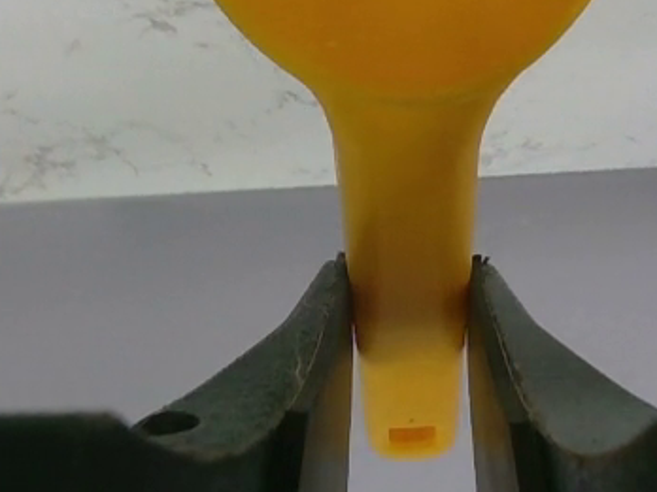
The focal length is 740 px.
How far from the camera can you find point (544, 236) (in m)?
0.581

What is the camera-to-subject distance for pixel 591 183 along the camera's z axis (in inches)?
24.16

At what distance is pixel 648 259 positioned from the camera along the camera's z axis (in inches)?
23.26

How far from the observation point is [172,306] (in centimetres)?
50.2

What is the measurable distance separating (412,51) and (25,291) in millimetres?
448

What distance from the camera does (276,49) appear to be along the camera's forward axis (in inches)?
3.71

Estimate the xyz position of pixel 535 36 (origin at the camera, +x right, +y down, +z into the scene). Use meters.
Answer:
(0.026, -0.026, 0.088)

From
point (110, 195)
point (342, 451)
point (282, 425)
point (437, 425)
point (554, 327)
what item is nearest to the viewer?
point (282, 425)

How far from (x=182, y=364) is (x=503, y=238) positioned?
0.840ft

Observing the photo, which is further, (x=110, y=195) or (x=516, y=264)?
(x=516, y=264)

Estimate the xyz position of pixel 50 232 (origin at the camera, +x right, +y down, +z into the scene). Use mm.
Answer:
(-180, -10, 509)

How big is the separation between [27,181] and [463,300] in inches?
13.90

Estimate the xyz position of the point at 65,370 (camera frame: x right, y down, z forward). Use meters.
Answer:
(-0.156, 0.073, 0.473)

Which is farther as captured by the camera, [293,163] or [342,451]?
[293,163]

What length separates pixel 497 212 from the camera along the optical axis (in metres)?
0.582

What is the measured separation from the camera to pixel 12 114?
0.371m

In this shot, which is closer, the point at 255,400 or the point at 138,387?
the point at 255,400

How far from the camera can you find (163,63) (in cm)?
35.5

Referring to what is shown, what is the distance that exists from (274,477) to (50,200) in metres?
0.412

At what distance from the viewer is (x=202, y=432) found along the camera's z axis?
0.072 m

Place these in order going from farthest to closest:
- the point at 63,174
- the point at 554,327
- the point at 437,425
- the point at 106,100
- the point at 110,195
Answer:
1. the point at 554,327
2. the point at 110,195
3. the point at 63,174
4. the point at 106,100
5. the point at 437,425

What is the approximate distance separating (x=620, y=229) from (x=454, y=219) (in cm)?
53.5

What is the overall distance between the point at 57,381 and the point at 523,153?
12.89 inches
